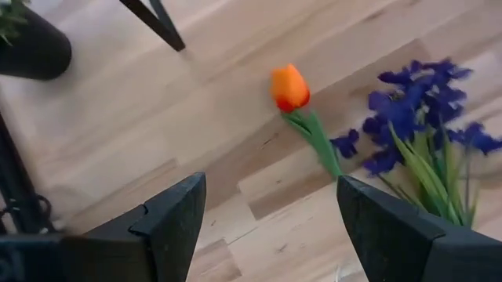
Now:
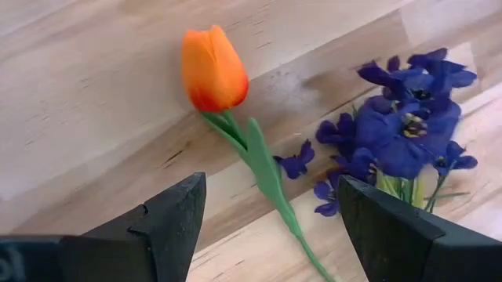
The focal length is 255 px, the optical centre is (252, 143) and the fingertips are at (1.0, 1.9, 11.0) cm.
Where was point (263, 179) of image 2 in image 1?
[324, 158]
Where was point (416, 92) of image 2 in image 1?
[424, 85]
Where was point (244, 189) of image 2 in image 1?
[312, 165]
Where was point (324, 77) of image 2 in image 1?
[365, 88]
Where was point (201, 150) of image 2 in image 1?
[284, 138]
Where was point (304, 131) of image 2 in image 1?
[354, 125]
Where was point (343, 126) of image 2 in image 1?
[381, 119]
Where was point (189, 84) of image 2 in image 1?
[276, 96]
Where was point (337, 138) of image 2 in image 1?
[378, 128]
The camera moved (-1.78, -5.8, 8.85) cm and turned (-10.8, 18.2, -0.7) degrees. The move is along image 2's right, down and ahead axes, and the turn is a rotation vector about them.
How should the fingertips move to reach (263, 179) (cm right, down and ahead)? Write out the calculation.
In image 1: (324, 158)
Lens distortion: small
Corrected for the turn = (324, 158) rotated by (10.8, -18.2, 0.7) degrees = (241, 110)
Disparity in y = 110 − 179 = -69 px
Pixels from centre = 110 − 143 = -33 px
Depth = (focal length × move down − pixels from centre × move ahead) / disparity = (255 × (-5.8) − (-33) × 8.85) / (-69) = (-1479 − (-292.05)) / (-69) = -1186.95 / (-69) = 17.2 cm
Right of the camera = (x − centre x) × depth / focal length = (263 − 252) × 17.2 / 255 = 0.7 cm
Down from the camera = (y − centre y) × depth / focal length = (179 − 143) × 17.2 / 255 = 2.4 cm
From the fingertips = (right, down, depth) − fingertips = (0.7, 2.4, 17.2) − (1.0, 1.9, 11.0) = (-0.3, 0.5, 6.2) cm
Would closing now pinch that exact spot? no
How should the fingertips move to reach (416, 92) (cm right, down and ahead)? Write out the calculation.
In image 1: (424, 85)
Lens distortion: small
Corrected for the turn = (424, 85) rotated by (10.8, -18.2, 0.7) degrees = (331, 45)
Disparity in x = 331 − 416 = -85 px
Pixels from centre = 331 − 252 = 79 px
Depth = (focal length × move right − pixels from centre × move ahead) / disparity = (255 × (-1.78) − 79 × 8.85) / (-85) = (-453.9 − 699.15) / (-85) = -1153.05 / (-85) = 13.6 cm
Right of the camera = (x − centre x) × depth / focal length = (416 − 252) × 13.6 / 255 = 8.7 cm
Down from the camera = (y − centre y) × depth / focal length = (92 − 143) × 13.6 / 255 = -2.7 cm
From the fingertips = (right, down, depth) − fingertips = (8.7, -2.7, 13.6) − (1.0, 1.9, 11.0) = (7.7, -4.6, 2.6) cm
Would closing now pinch that exact spot? no
